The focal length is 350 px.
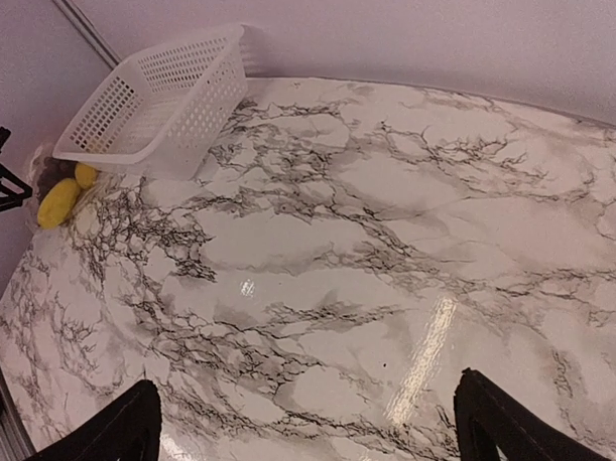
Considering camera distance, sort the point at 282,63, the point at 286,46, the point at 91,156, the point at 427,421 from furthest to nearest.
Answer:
the point at 282,63, the point at 286,46, the point at 91,156, the point at 427,421

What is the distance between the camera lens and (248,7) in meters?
0.427

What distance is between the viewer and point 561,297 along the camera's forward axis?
23.5 centimetres

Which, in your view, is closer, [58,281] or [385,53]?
[385,53]

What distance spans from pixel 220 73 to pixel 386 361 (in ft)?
1.310

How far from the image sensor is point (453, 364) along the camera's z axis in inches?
9.71

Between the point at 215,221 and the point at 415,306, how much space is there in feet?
0.826

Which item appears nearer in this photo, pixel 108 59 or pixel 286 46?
pixel 286 46

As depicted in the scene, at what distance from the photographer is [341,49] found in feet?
1.416

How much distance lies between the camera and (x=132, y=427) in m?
0.073

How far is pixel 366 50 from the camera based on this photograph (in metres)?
0.414

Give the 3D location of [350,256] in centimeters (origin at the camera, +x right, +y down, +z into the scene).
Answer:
(4.0, 2.4, 32.6)

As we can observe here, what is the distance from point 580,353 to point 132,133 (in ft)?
2.462

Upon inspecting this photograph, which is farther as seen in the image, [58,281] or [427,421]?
[58,281]

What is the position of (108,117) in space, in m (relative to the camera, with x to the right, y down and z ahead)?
(-0.396, -0.225, 0.587)

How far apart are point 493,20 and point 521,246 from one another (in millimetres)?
236

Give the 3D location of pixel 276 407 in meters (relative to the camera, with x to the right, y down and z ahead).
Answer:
(-0.027, 0.155, 0.278)

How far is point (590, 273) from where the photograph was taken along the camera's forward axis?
232 millimetres

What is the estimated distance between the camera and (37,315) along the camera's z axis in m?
0.469

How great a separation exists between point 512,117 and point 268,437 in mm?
413

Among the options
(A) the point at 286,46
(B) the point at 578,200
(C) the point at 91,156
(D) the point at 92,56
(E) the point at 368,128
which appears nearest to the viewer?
(B) the point at 578,200

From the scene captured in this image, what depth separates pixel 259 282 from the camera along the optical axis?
34.7 cm

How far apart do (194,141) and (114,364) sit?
0.300 metres
